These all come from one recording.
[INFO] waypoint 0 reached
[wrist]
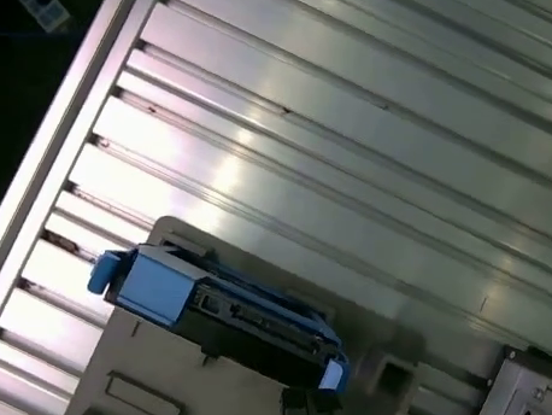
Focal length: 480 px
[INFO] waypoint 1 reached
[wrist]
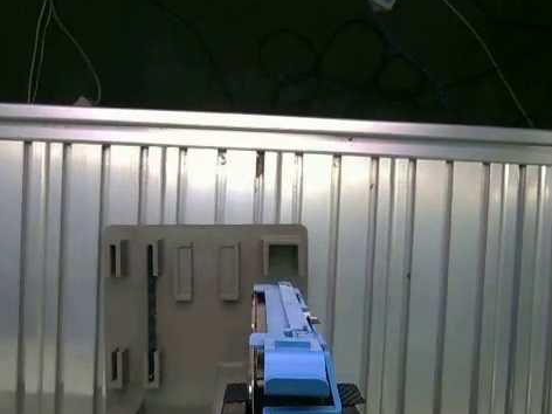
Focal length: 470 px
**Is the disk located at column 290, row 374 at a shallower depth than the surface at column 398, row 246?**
Yes

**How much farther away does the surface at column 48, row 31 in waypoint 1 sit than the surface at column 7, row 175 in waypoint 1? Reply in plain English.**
The surface at column 48, row 31 in waypoint 1 sits 32.7 inches further back.

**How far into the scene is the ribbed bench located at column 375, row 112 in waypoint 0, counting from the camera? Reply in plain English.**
It's 14.4 inches away.

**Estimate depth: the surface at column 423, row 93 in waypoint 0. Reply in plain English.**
14.5 inches from the camera.

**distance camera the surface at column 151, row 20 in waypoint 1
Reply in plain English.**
51.7 inches.

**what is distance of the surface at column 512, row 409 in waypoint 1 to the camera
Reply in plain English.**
Approximately 19.5 inches.

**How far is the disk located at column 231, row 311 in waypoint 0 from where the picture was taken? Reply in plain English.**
7.9 inches.

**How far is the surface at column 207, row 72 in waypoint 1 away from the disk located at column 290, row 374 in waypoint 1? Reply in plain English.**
Roughly 50.6 inches in a straight line.

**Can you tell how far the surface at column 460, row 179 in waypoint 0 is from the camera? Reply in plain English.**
Estimated at 14.3 inches.

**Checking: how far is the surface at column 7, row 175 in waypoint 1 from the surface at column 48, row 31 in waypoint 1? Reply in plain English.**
I'd say 40.2 inches.

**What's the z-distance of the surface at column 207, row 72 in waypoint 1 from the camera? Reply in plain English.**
Roughly 52.1 inches from the viewpoint.

